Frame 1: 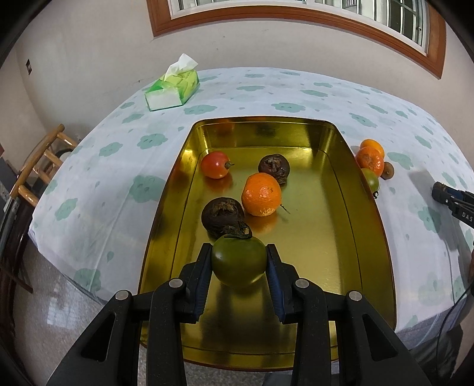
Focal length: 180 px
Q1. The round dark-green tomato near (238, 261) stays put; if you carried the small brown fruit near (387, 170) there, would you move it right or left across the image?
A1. Left.

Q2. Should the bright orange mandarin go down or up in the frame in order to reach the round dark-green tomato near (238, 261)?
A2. Down.

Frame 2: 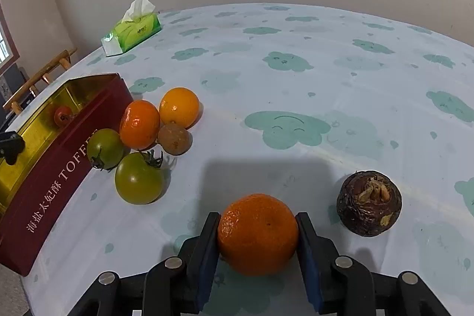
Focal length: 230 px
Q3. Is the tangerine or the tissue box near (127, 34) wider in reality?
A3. The tissue box.

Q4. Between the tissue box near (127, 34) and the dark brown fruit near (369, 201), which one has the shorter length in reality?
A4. The dark brown fruit.

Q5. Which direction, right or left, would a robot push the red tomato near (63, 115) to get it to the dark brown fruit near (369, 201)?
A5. Right.

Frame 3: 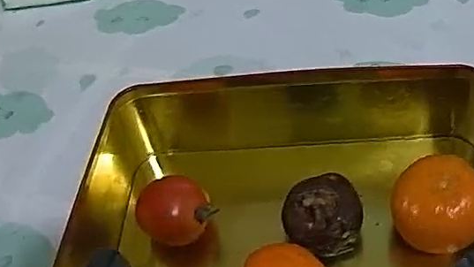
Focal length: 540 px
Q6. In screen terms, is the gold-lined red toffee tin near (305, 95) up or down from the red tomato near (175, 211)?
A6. Up.

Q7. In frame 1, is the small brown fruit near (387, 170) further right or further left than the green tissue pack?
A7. Right.

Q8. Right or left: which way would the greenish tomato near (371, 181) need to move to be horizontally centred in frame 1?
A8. Left.

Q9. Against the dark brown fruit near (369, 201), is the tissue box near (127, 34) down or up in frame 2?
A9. Up.

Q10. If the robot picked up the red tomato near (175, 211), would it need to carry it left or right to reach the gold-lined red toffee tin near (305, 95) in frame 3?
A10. Right.

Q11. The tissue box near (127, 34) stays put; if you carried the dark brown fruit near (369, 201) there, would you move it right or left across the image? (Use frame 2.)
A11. Left.

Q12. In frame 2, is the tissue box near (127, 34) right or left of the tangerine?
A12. Left.

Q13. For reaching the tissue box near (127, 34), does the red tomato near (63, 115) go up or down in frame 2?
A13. Up.

